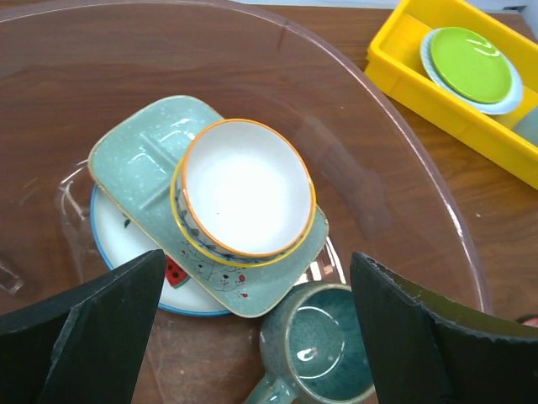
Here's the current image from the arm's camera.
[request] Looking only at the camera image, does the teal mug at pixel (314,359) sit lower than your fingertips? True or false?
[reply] True.
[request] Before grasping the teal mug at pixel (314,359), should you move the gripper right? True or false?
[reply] true
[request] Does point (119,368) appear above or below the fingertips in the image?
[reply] Below.
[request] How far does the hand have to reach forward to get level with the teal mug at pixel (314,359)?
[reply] 2 cm forward.
